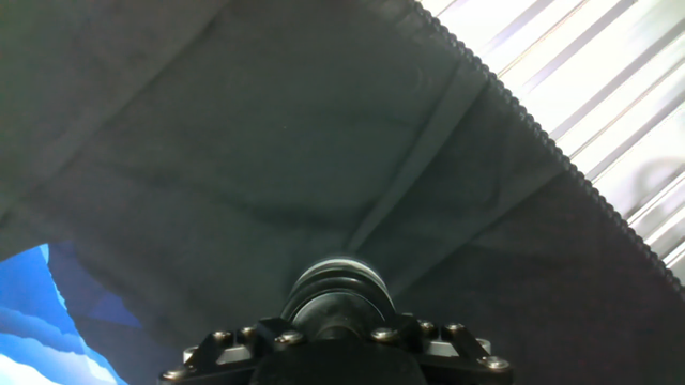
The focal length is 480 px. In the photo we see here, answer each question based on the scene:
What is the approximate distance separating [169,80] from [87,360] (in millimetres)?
211

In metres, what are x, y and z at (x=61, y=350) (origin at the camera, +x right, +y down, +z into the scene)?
(-0.206, 0.117, 0.351)

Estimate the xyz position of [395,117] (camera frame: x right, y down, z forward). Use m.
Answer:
(0.036, -0.051, 0.348)

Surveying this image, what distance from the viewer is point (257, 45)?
347 mm

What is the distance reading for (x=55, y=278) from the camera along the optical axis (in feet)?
1.15

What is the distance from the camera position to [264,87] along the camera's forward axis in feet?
1.14

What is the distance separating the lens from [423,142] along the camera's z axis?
13.72 inches

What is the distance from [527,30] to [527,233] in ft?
0.48

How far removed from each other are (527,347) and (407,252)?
110 mm

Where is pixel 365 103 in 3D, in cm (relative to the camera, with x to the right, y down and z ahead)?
(1.4, -6.1, 34.8)

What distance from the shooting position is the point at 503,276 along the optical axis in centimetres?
35.0

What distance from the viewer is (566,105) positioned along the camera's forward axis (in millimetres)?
351

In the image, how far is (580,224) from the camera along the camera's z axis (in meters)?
0.35

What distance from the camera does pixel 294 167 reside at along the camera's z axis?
34.9cm

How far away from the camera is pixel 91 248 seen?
35.1cm

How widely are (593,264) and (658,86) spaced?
0.14m

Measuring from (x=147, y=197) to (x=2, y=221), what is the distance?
10.6cm

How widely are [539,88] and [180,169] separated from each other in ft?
0.87
